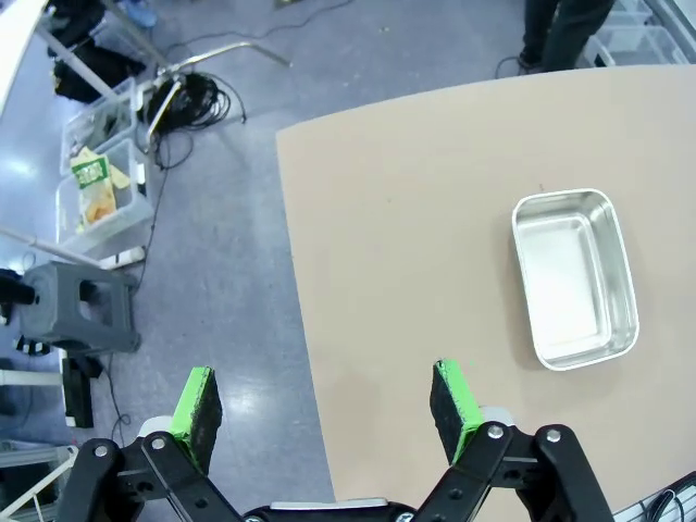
Input: How far back from the lens is the spot at <561, 303>?
A) 810mm
B) 408mm
Output: B
Input: Any idea how far the spot at <23, 409> is from the spot at <89, 498>?
A) 4035mm
B) 6254mm
C) 1679mm
D) 2603mm
Output: D
Input: Using depth, how far is the spot at <336, 412> from the spot at <414, 424>?
A) 47mm
B) 92mm
Output: B
Input: I'd like the distance from the camera to the spot at <336, 412>.
A) 824mm
B) 440mm
Output: B
Input: Could you estimate how far the spot at <23, 409> is from the camera?
A) 1723mm
B) 806mm
Output: A
Input: The spot at <222, 97> — depth?
A) 1652mm
B) 2438mm
Output: A
Input: Depth of the spot at <414, 424> from the viewer?
A) 227mm
B) 418mm
Output: B
Input: How much distance separates the camera from the spot at <37, 386>?
A) 1728mm
B) 3781mm
C) 790mm
Output: A
